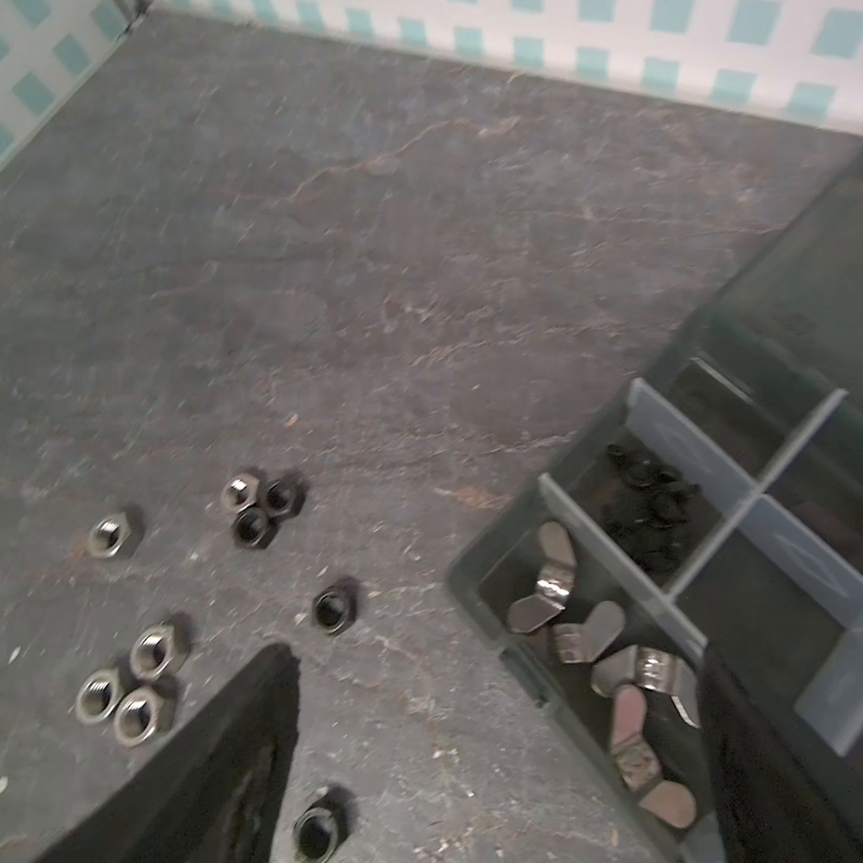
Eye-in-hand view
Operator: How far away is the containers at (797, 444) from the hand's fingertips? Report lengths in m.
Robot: 0.193 m.
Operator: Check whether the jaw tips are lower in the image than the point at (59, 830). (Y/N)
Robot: N.
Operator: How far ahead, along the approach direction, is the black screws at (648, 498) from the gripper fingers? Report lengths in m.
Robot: 0.163 m.
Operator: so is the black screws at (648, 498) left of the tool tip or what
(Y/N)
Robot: N.
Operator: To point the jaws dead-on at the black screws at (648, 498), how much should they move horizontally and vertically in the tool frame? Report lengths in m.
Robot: 0.080 m to the right; 0.083 m down.
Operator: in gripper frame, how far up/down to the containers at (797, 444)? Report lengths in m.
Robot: 0.033 m down.
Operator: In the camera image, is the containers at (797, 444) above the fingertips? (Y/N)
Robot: Y.
